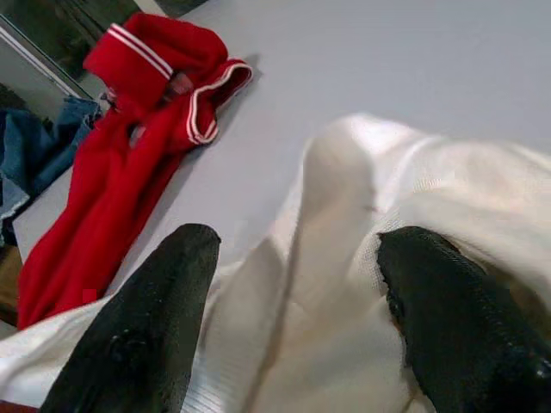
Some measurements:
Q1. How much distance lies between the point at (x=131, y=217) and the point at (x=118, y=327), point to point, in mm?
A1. About 228 millimeters apart.

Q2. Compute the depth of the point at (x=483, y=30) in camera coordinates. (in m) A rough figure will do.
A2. Approximately 0.18 meters.

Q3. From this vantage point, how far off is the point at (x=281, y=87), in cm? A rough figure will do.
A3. Looks like 29 centimeters.

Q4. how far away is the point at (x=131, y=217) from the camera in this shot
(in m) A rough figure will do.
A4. 0.27 meters.

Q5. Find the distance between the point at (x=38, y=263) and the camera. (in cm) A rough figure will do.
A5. 29 centimeters, roughly.

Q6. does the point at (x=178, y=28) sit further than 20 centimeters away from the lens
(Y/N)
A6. Y.

